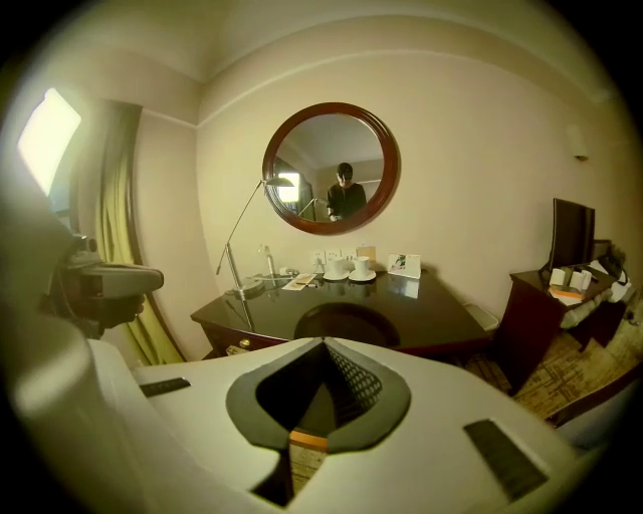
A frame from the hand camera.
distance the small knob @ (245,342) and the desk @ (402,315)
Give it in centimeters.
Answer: 56.3 centimeters
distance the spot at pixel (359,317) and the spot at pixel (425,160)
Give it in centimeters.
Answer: 84.8 centimeters
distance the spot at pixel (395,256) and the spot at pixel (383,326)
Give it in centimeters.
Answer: 44.0 centimeters
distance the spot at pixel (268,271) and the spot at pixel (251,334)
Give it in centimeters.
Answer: 65.4 centimeters
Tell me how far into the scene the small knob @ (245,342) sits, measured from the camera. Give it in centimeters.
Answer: 49.4 centimeters
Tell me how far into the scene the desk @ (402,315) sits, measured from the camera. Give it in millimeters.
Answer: 442 millimeters
